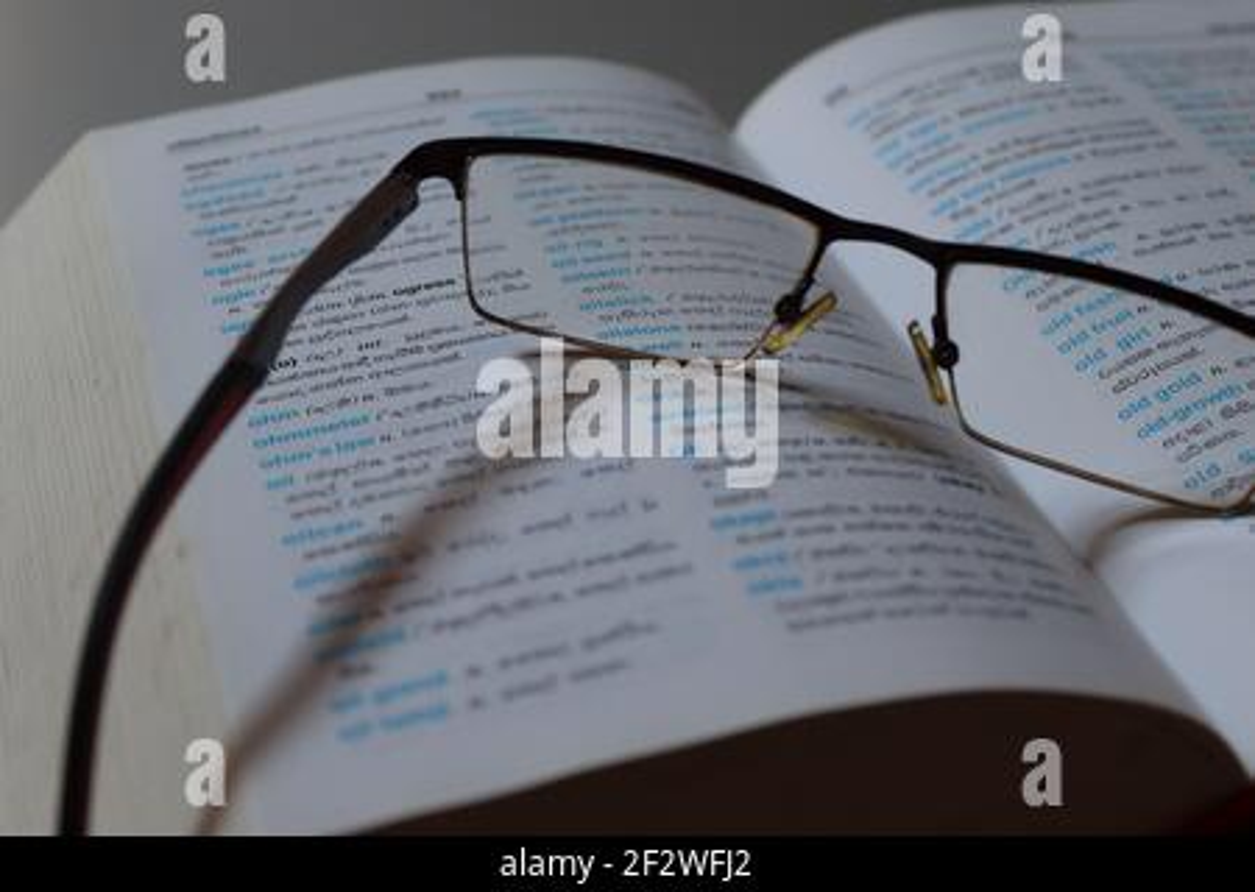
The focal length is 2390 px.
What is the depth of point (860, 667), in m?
0.26
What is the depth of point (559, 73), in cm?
37.4
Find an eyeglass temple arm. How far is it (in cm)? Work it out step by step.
Pixel: (188, 461)
Edges: (59, 829), (394, 171)
Size in pixels = √((394 − 59)² + (829 − 171)²) = 738 px
Actual size ≈ 8.5 cm
Depth = focal length × actual size / size in pixels = 2390 × 8.5 / 738 = 27.5 cm
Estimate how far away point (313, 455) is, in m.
0.29
